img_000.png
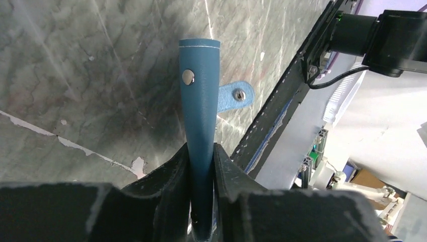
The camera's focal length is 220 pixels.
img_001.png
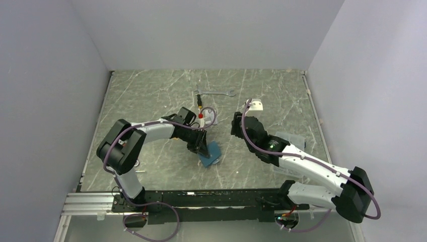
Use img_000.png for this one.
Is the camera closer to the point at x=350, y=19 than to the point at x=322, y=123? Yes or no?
yes
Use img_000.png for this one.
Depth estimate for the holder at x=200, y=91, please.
about 98 mm
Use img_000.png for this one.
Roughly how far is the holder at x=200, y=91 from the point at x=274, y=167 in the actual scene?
about 409 mm
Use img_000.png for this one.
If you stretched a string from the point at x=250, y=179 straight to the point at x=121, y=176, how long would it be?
about 109 mm
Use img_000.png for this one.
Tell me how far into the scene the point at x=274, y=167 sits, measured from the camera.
about 467 mm
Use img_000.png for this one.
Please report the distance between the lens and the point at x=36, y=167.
about 111 mm
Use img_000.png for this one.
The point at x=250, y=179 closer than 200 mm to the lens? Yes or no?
yes
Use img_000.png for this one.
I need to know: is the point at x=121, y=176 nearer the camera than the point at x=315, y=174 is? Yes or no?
yes
